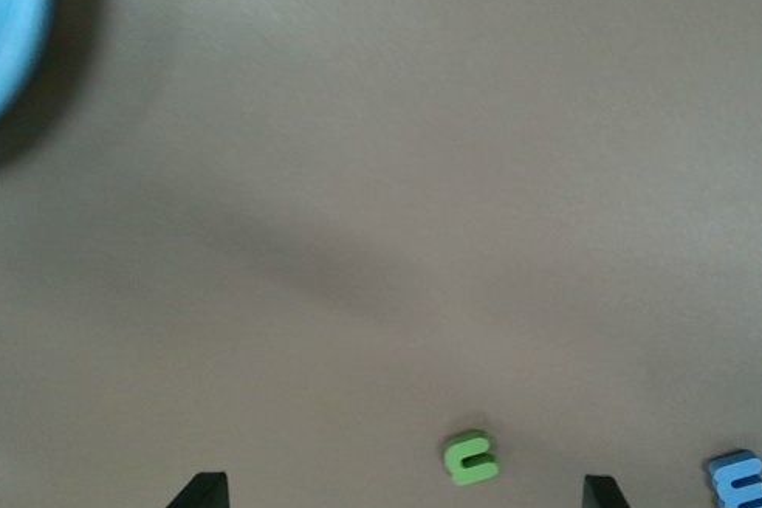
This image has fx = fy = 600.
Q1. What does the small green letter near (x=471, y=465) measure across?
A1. 22 mm

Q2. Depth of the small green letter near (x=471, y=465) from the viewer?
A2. 306 mm

